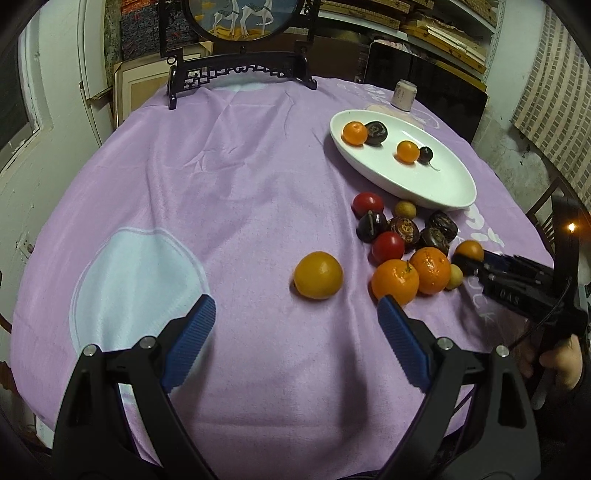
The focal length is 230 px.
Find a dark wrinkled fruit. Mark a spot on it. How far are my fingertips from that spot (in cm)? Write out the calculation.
Where the fingertips would meet: at (295, 293), depth ~ 13.1 cm
Dark wrinkled fruit: at (372, 225), depth ~ 20.3 cm
Ahead = object depth - fingertip depth = 20.3 - 13.1 = 7.2 cm
Right of the fingertips ~ 7.2 cm
Down from the fingertips ~ -4.3 cm
Distance = sqrt(ahead**2 + right**2 + down**2) = sqrt(7.2**2 + 7.2**2 + (-4.3)**2) = 11.1 cm
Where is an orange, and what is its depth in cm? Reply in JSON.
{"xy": [434, 267], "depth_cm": 17.0}
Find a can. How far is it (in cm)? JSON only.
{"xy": [405, 94], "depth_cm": 50.5}
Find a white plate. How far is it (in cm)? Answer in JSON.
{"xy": [450, 189], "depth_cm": 29.7}
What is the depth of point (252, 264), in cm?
18.2
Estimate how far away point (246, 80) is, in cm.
50.2
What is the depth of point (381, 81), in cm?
245.4
